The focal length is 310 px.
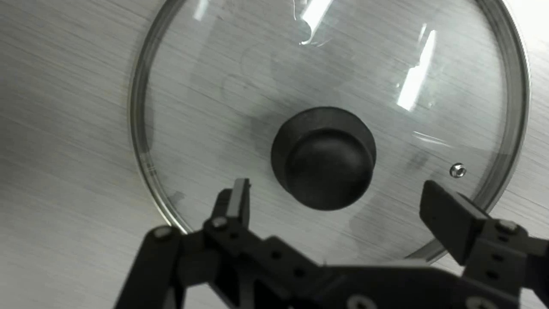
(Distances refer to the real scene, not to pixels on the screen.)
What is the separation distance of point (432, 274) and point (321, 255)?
15.9cm

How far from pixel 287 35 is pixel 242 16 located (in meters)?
0.028

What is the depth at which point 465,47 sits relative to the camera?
187mm

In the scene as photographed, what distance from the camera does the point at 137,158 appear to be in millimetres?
219

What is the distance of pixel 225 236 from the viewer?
108mm

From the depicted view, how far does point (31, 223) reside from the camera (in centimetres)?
25.1

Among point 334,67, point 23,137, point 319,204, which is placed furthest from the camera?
point 23,137

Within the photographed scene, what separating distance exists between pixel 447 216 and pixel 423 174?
0.084 m

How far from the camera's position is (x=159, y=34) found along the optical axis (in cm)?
19.4

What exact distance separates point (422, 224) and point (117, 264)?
9.61 inches

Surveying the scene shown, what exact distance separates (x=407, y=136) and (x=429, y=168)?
28 millimetres

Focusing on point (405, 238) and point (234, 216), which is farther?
point (405, 238)

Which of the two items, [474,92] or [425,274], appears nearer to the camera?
[425,274]

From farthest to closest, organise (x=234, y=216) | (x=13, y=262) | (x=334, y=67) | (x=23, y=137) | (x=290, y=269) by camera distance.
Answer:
(x=13, y=262) → (x=23, y=137) → (x=334, y=67) → (x=234, y=216) → (x=290, y=269)

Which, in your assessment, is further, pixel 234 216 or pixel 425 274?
pixel 234 216

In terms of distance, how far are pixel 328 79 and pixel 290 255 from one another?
0.441 feet

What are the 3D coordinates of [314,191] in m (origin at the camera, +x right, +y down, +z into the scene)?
(0.022, 0.020, 0.171)

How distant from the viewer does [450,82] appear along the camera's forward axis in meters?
0.194

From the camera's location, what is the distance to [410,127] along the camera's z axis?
20.6 cm

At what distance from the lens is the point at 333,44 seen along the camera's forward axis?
0.623ft

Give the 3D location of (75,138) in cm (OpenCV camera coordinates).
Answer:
(-14.0, -1.2, 22.2)

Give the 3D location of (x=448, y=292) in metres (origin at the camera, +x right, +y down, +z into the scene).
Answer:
(0.048, 0.037, 0.086)

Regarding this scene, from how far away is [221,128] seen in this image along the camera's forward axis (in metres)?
0.213
